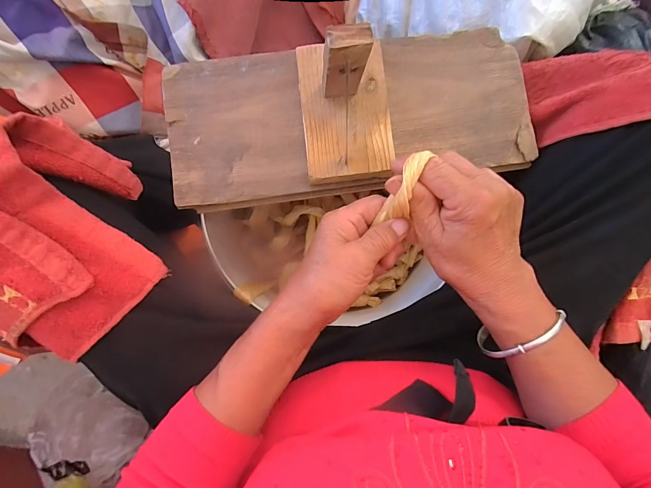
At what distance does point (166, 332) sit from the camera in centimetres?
37.5

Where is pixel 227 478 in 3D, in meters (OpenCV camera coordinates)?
(-0.071, 0.170, 0.253)

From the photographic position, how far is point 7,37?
475 millimetres

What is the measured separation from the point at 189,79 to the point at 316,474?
38.2cm

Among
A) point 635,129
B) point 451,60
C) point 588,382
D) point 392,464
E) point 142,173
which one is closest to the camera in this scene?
point 392,464

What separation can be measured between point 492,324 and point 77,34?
26.00 inches

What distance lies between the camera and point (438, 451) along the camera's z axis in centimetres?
21.1

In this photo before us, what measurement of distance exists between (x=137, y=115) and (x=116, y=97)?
0.037 meters

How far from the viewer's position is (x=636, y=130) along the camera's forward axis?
0.307 metres

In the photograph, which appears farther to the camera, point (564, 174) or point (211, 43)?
point (211, 43)

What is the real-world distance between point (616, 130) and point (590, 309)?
167 millimetres

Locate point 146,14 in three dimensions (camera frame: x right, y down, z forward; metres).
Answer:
(-0.297, -0.381, 0.579)

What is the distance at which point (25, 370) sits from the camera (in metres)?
0.648

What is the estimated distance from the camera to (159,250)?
0.380 meters

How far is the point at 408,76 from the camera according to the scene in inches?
14.85

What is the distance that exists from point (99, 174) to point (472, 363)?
389 mm

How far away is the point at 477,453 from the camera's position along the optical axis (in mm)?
210

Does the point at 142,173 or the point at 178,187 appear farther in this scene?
the point at 142,173

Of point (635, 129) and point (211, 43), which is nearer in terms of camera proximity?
point (635, 129)

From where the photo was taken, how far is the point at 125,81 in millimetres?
552

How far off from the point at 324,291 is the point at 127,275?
0.549ft

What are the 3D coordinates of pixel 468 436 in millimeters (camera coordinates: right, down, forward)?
(89, 120, 218)

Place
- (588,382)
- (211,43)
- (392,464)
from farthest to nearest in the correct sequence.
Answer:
(211,43), (588,382), (392,464)
